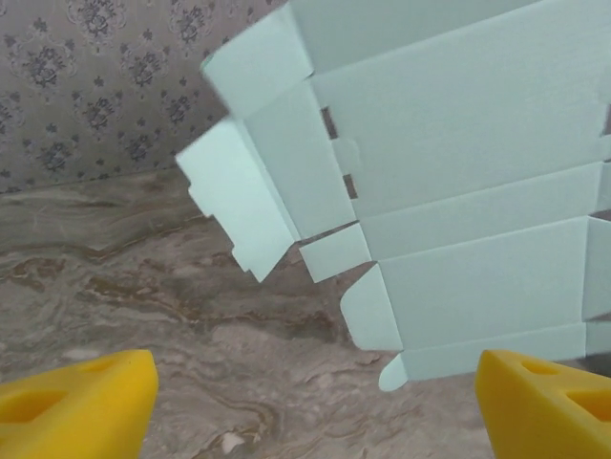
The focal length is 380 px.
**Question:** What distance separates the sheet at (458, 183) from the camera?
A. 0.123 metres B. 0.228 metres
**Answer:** B

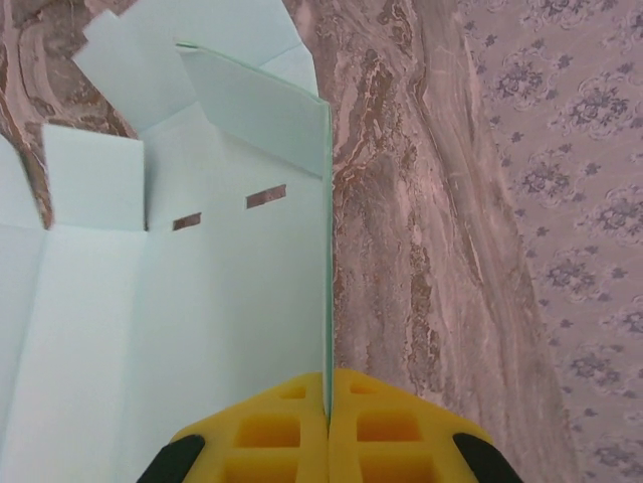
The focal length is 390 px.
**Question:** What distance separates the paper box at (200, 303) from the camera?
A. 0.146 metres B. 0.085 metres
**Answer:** A

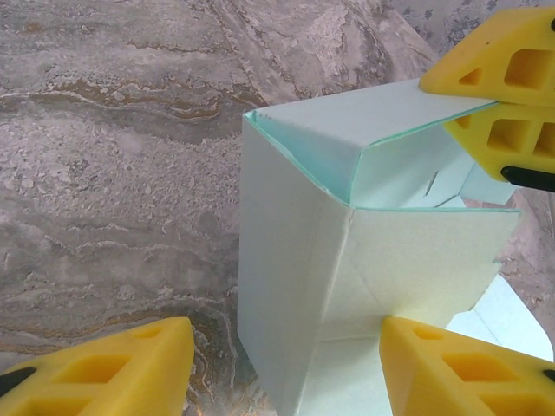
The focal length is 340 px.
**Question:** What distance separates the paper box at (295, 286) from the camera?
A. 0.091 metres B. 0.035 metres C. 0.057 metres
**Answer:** A

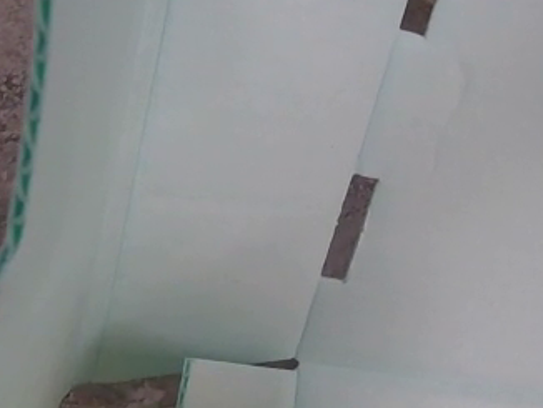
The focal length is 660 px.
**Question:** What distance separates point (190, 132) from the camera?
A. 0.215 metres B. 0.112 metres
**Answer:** B

